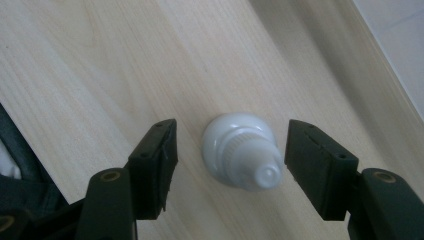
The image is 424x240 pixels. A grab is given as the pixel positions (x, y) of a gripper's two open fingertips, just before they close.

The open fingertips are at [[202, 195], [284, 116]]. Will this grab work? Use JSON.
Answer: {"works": true}

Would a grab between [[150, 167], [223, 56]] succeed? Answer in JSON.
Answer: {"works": false, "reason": "misses"}

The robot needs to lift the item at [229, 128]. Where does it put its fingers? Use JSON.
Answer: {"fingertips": [[202, 111], [280, 194]]}

